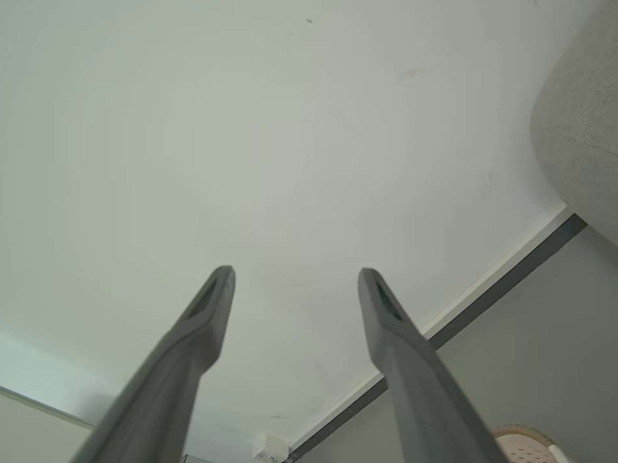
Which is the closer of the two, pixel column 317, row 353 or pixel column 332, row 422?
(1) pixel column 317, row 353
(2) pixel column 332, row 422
1
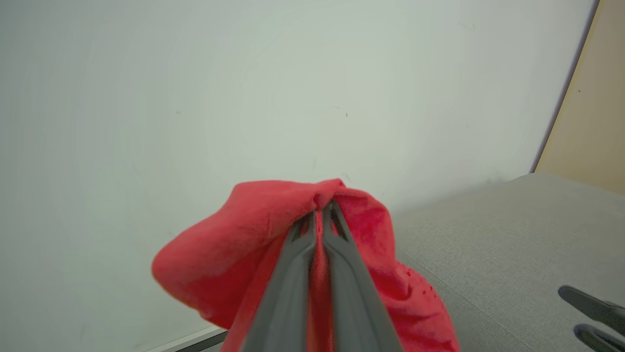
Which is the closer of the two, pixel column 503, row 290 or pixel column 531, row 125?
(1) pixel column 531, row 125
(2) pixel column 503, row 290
2
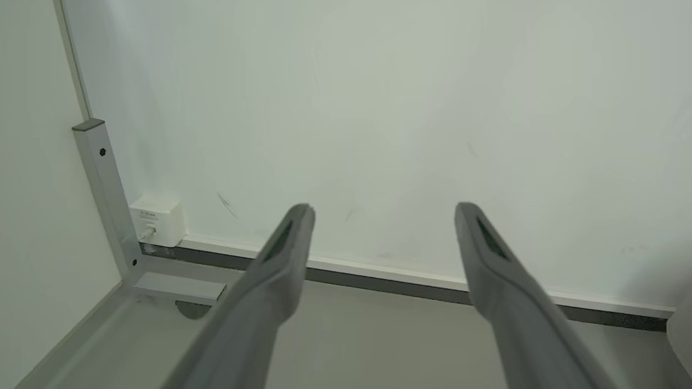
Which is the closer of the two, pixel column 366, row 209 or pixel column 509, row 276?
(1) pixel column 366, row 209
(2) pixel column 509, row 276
2
